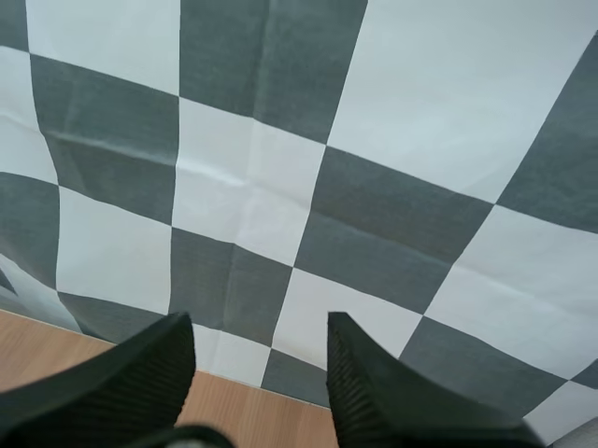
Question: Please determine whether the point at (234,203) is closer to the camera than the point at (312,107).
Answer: Nope

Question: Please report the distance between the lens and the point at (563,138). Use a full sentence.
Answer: In camera coordinates, the point at (563,138) has a depth of 284 mm.

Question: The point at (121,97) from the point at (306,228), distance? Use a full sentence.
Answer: As the crow flies, the point at (121,97) to the point at (306,228) is 235 mm.

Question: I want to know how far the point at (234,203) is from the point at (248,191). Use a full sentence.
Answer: The segment joining the point at (234,203) and the point at (248,191) has a length of 24 mm.

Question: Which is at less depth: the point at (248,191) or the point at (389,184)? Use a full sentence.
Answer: Between the point at (248,191) and the point at (389,184), the one closer to the camera is the point at (389,184).

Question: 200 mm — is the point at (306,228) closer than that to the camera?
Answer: Nope

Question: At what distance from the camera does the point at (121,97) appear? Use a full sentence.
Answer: The point at (121,97) sits 368 mm from the camera.

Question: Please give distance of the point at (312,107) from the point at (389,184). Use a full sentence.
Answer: The point at (389,184) lies at a distance from the point at (312,107) of about 101 mm.

